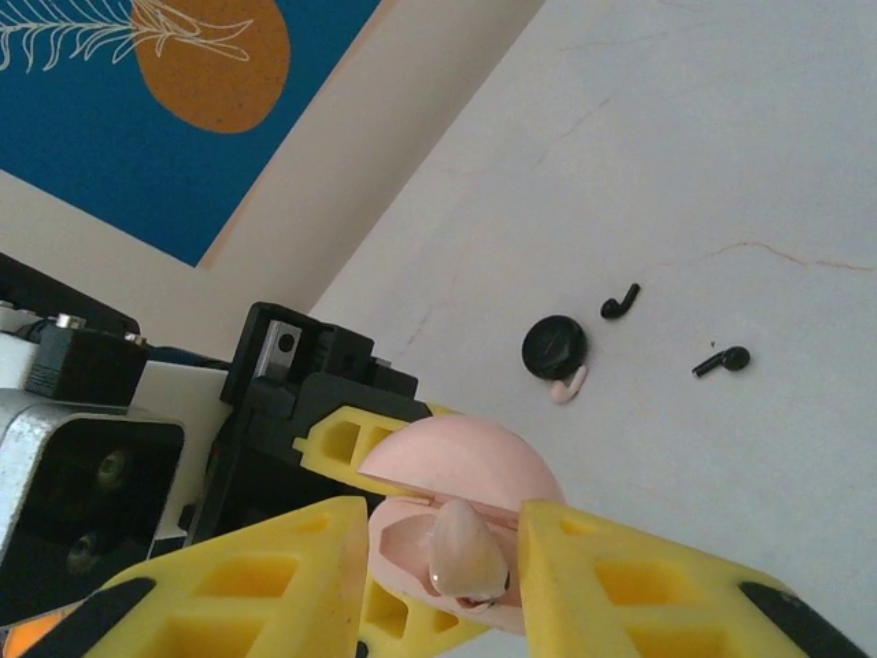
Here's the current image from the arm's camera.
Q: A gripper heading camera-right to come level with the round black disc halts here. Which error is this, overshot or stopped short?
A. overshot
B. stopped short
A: B
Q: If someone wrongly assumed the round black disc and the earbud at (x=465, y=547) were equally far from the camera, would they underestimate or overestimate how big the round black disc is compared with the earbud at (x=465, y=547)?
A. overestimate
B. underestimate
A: B
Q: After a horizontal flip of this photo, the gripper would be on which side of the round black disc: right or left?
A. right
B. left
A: A
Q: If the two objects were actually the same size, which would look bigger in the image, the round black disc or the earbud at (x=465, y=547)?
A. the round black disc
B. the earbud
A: B
